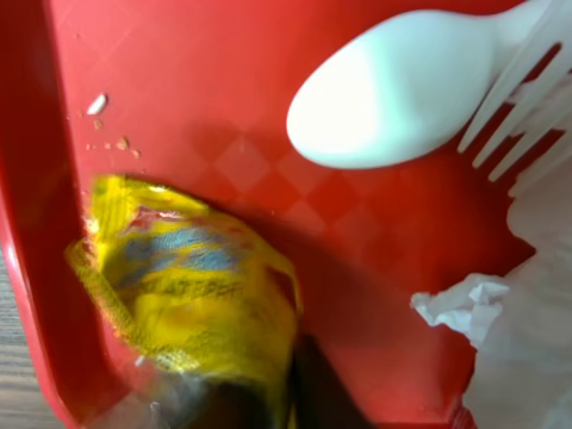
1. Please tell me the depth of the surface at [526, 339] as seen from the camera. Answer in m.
0.078 m
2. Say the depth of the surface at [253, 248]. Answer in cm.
10.2 cm
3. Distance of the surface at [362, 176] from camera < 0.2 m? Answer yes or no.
yes
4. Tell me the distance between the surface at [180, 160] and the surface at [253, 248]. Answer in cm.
3.2 cm
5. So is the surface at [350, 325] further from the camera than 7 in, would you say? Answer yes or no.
no
